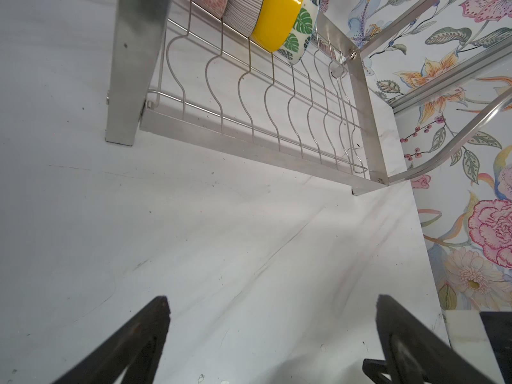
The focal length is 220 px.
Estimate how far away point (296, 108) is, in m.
0.356
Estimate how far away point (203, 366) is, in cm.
18.7
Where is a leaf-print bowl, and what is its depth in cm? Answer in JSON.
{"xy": [292, 50], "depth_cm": 27.6}
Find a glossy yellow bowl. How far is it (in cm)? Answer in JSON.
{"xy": [279, 12], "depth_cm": 23.9}
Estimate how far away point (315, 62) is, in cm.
42.8
